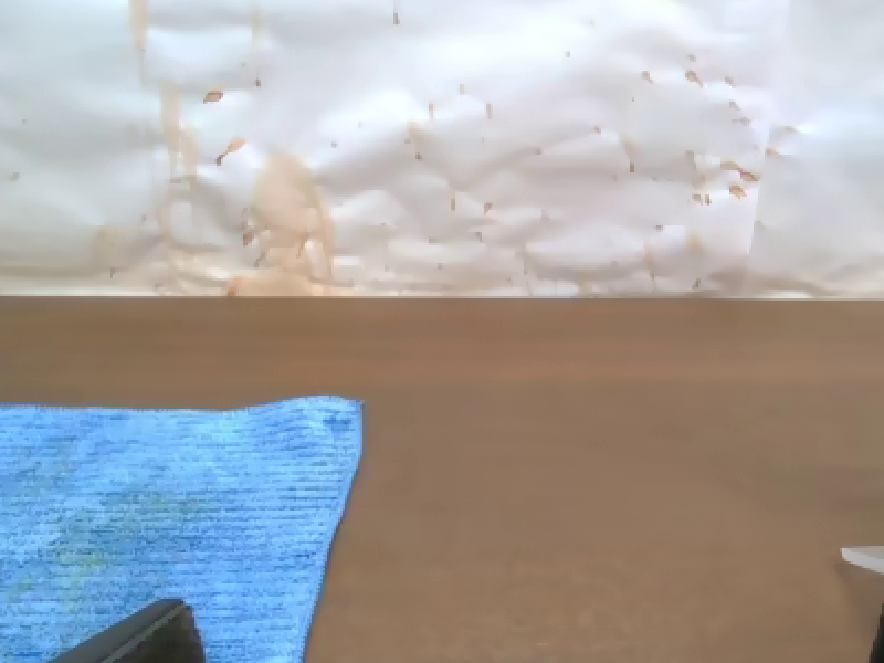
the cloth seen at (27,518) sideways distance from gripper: 26.0 cm to the left
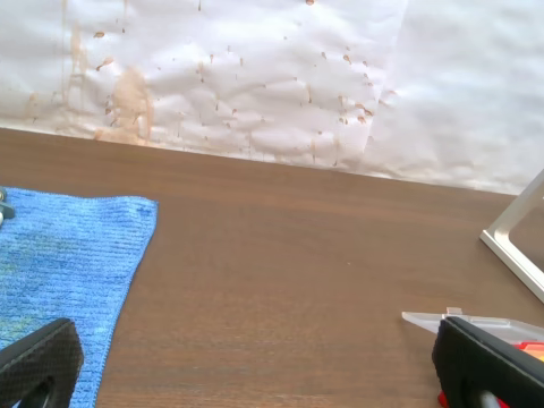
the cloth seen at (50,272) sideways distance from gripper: 19.1 cm to the left
